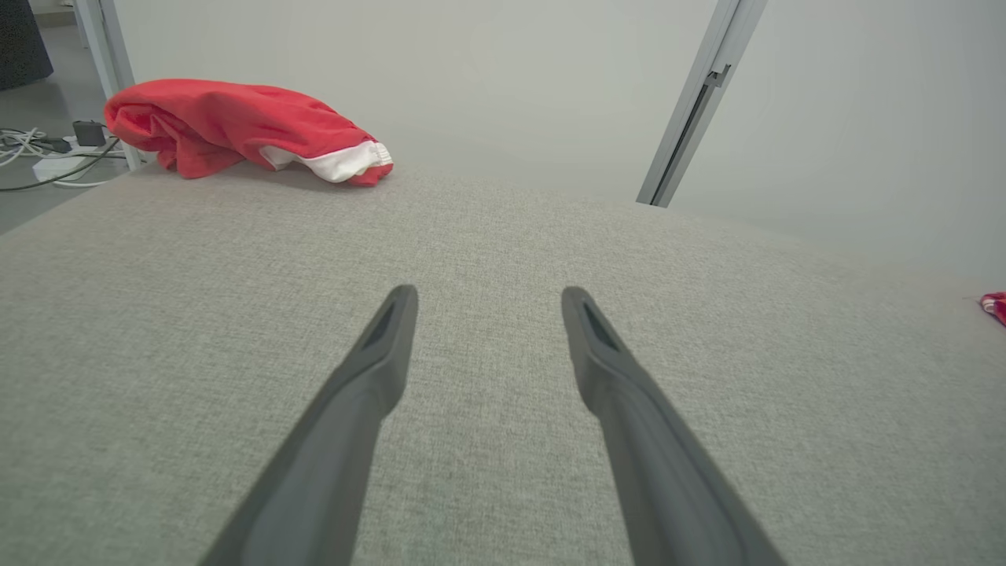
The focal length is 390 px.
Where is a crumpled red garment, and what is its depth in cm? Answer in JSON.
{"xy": [236, 125], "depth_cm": 29.4}
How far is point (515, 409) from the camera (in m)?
0.183
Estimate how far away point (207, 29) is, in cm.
62.5
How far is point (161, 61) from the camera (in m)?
0.660
